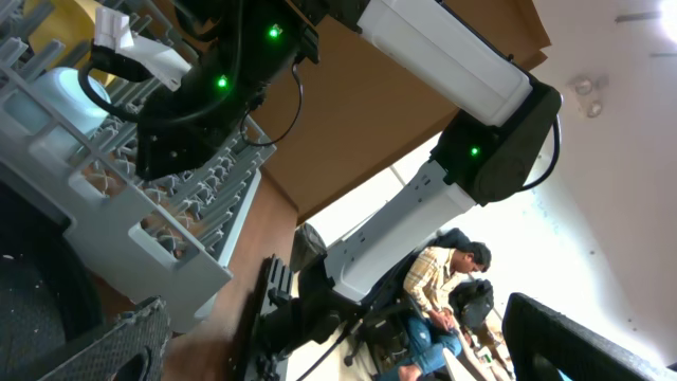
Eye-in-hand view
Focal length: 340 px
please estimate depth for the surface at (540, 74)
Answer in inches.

~90.5 in

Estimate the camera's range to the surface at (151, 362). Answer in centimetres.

~8.6 cm

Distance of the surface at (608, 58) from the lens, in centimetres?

~225.4 cm

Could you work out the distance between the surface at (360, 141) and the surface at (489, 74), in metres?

~0.603 m

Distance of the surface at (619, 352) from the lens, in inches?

~2.4 in

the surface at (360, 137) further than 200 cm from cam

no

